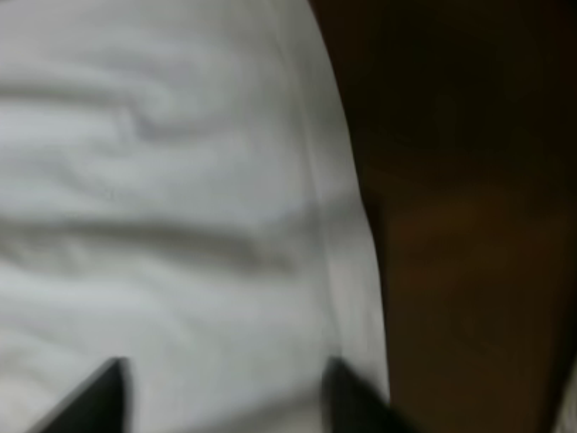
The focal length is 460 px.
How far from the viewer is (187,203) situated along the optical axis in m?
0.222

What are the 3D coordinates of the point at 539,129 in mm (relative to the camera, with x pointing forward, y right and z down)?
(217, 109, -38)

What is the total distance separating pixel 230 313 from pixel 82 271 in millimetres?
79

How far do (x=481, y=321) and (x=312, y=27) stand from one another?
155mm

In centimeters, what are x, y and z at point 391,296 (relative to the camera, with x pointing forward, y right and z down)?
(21.9, 4.7, 3.7)

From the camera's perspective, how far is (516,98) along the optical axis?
8.57 inches

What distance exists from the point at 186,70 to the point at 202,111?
0.022 meters

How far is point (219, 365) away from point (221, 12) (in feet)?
0.564

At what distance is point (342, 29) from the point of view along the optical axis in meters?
0.221

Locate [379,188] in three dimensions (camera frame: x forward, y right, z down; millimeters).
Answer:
(220, 41, -13)

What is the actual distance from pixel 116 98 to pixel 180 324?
0.118 m

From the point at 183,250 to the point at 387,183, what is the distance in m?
0.101

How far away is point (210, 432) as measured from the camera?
218 mm

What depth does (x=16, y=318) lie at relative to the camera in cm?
22.3

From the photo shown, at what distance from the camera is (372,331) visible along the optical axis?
219mm

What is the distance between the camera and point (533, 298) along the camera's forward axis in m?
0.217

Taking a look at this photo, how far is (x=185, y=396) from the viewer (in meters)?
0.220

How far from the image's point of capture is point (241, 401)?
21.9 centimetres
